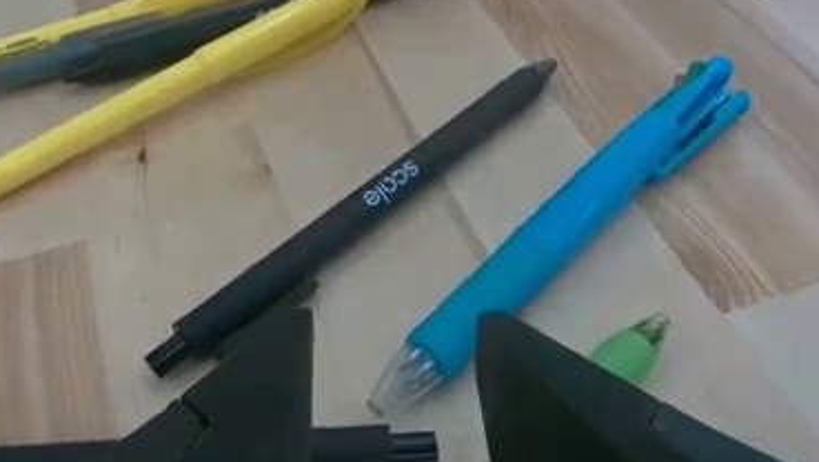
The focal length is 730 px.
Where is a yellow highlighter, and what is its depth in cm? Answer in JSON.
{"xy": [172, 81], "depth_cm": 21.1}
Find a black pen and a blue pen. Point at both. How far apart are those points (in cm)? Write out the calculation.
Black pen: at (360, 212), depth ≈ 18.1 cm
Blue pen: at (571, 232), depth ≈ 17.3 cm
Gap in the image plane ≈ 5.0 cm
Depth gap = 18.1 − 17.3 = 0.8 cm
Total distance = √(gap in the image plane² + depth gap²) = √(5.0² + 0.8²) = 5.1 cm
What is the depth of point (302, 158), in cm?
20.3
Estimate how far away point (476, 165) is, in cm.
19.9
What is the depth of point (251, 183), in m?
0.197
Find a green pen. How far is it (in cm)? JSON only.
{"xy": [627, 345], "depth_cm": 15.4}
